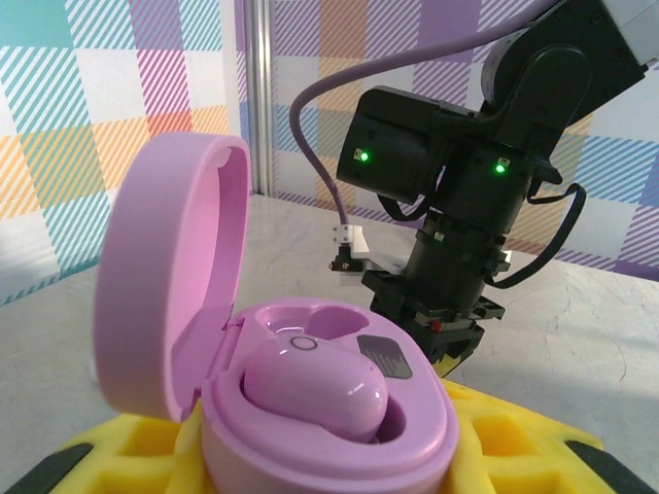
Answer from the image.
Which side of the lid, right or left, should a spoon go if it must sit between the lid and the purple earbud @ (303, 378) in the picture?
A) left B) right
B)
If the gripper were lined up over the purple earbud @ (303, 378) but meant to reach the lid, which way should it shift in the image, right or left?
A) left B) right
A)
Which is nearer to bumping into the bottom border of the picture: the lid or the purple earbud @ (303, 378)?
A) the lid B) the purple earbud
B)
